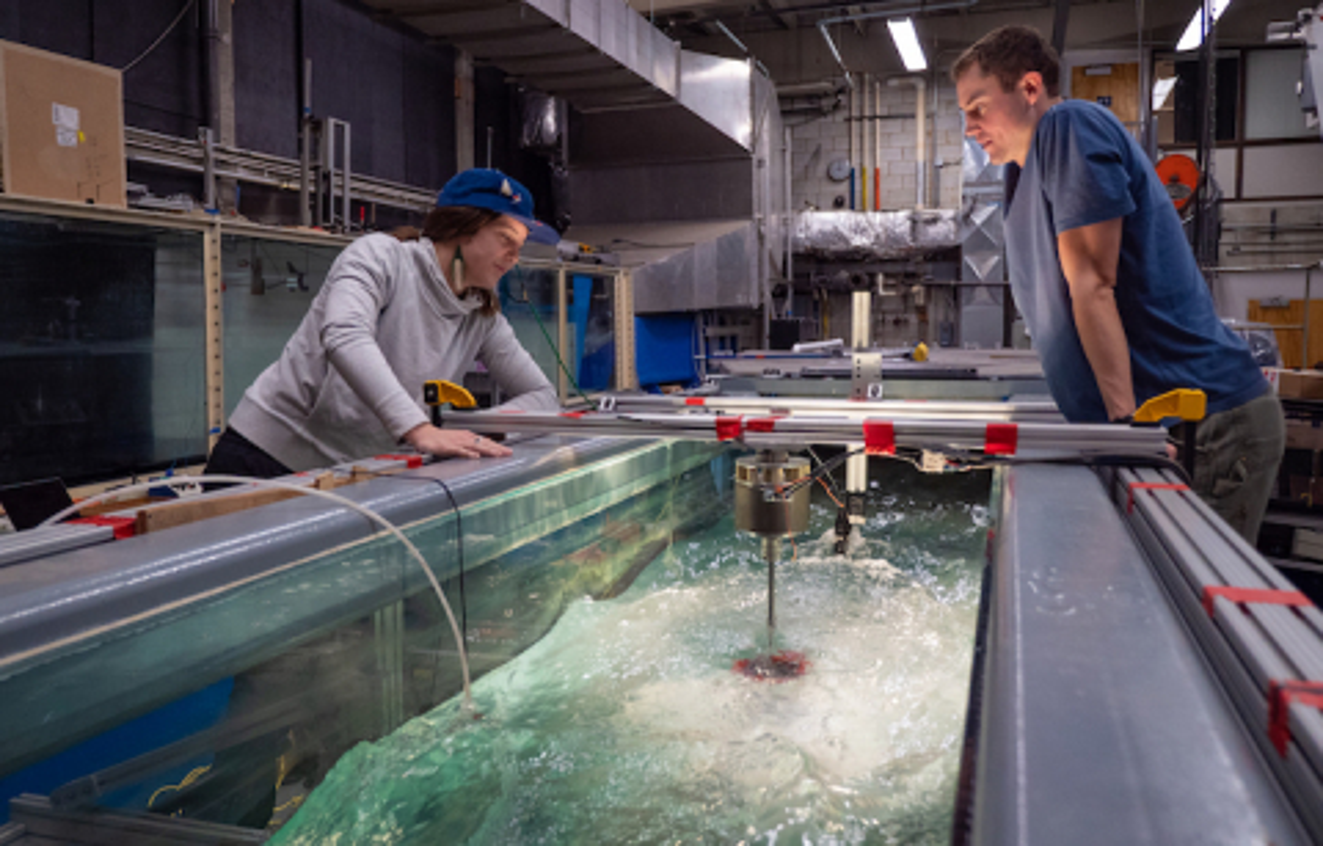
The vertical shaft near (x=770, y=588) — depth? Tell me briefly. 6.0 ft or so.
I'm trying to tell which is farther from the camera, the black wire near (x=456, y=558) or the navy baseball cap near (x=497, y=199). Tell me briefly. The more distant is the navy baseball cap.
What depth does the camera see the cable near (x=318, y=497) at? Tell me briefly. Close to 4.9 ft.
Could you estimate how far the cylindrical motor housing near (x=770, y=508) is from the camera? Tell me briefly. Close to 5.6 ft.
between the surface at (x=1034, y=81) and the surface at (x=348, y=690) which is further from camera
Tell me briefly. Looks like the surface at (x=1034, y=81).
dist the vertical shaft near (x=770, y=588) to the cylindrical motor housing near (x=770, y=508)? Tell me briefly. Around 0.6 ft.
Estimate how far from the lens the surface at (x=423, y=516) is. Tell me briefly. 5.2 ft from the camera.
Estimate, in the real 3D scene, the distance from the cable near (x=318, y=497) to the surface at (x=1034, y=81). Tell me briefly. Somewhere around 4.6 ft.
